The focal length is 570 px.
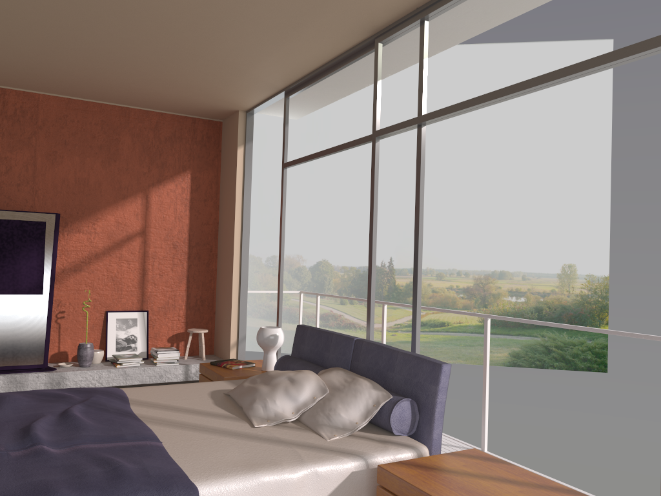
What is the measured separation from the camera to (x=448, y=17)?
397cm

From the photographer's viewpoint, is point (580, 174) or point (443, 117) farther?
point (580, 174)

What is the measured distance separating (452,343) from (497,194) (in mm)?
6148

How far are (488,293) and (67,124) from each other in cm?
1878

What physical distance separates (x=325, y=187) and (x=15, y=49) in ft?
62.3

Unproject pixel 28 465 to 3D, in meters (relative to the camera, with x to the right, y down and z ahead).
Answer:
(-1.18, 0.85, 2.23)

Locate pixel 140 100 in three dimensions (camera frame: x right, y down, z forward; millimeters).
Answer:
(-2094, -1625, 6306)

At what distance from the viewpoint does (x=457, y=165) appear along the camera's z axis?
896 inches

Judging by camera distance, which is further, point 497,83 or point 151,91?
point 497,83

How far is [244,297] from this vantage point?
259 inches

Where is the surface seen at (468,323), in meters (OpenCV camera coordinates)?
(5.44, 2.98, 22.47)

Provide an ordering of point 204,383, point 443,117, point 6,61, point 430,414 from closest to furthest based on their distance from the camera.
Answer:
point 430,414 < point 443,117 < point 204,383 < point 6,61

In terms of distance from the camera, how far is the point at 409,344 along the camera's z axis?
2285cm

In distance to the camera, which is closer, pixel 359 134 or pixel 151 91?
pixel 151 91

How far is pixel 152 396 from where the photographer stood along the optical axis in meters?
3.55

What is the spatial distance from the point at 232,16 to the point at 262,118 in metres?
20.7

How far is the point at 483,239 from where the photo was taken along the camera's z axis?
2249cm

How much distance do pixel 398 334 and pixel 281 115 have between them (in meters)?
17.3

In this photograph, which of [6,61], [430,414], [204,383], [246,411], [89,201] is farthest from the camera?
[89,201]

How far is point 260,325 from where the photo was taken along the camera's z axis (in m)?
24.0

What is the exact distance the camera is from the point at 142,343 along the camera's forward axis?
6.53 m

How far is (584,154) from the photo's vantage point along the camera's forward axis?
21.9 meters

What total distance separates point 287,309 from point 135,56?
19.3 meters
